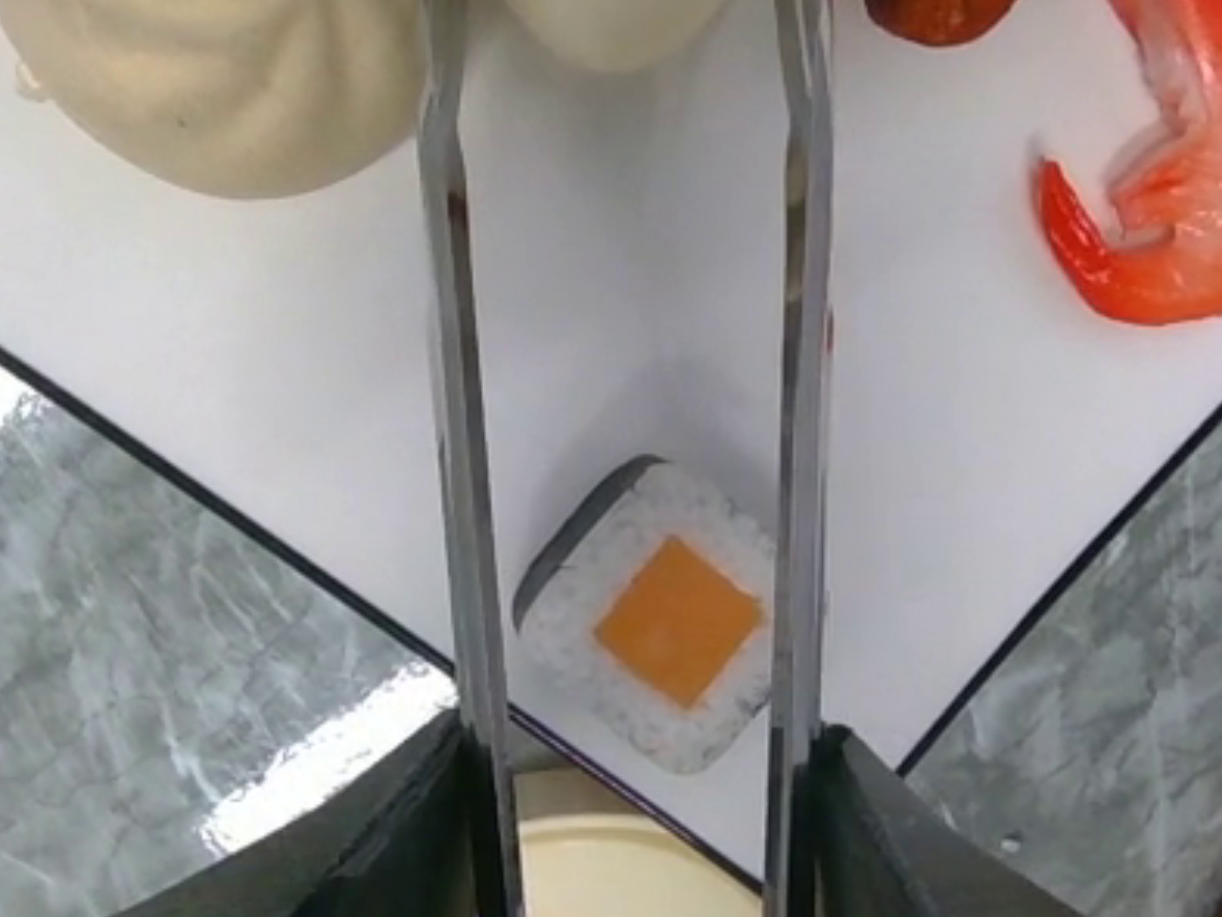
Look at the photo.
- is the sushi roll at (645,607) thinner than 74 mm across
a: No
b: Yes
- b
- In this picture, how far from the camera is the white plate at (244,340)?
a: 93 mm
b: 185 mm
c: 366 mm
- b
